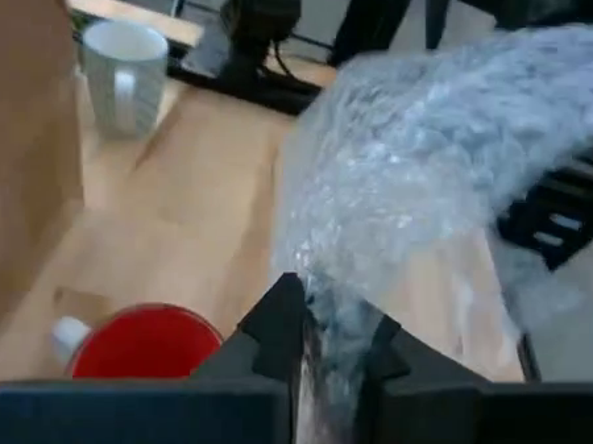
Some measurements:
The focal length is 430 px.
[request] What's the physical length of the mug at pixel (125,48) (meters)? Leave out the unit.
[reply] 0.124
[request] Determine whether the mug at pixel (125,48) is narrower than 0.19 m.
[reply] Yes.
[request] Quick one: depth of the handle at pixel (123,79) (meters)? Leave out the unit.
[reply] 0.420
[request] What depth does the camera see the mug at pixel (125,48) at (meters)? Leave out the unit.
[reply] 0.453
